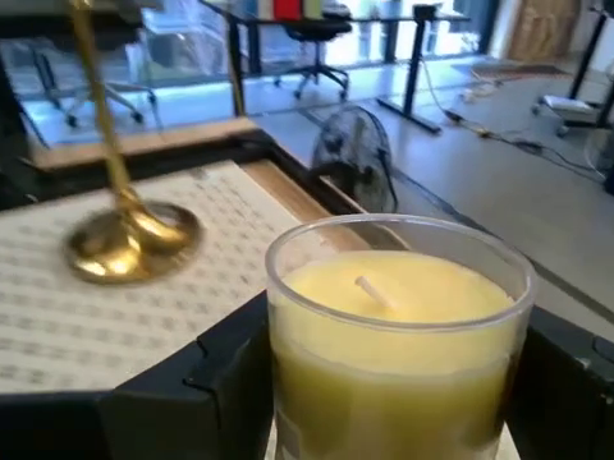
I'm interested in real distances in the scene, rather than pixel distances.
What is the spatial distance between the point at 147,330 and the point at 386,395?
0.142 metres

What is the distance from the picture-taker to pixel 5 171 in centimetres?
51.7

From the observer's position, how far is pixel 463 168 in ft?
8.416

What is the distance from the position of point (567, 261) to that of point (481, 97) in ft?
7.823

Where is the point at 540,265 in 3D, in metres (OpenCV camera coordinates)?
(1.065, 0.160, 1.788)

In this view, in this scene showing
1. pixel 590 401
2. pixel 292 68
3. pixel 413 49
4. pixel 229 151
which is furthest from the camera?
pixel 292 68

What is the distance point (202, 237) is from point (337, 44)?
162.37 inches

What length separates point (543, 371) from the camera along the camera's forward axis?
7.0cm

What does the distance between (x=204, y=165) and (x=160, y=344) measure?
46.6cm

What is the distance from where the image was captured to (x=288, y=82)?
380.7cm

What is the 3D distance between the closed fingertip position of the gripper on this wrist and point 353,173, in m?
0.492

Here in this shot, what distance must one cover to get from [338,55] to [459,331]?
4309 millimetres

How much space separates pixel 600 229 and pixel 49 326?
246.9 centimetres

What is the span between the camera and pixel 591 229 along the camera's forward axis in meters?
2.021

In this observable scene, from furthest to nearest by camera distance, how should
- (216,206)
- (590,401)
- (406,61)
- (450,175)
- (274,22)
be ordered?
(406,61)
(450,175)
(274,22)
(216,206)
(590,401)

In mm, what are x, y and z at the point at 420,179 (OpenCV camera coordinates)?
(679, -303, 2423)

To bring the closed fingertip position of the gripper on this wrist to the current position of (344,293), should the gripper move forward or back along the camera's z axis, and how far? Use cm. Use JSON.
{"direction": "back", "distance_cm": 1.7}

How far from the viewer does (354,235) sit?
0.341 feet

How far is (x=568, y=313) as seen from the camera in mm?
1545

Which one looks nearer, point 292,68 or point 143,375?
point 143,375

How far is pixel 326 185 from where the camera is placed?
1.854 feet

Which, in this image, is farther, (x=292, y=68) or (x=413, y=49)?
(x=292, y=68)

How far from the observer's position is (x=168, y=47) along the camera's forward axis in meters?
3.262

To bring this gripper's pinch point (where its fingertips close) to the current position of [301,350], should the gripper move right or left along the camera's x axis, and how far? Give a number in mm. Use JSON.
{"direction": "left", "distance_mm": 22}

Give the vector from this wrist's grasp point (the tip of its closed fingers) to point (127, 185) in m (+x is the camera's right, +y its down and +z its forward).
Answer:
(-0.108, -0.040, 0.103)

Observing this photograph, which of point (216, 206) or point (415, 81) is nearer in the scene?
point (216, 206)

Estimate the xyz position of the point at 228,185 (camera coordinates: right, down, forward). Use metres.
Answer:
(-0.052, -0.029, 0.282)
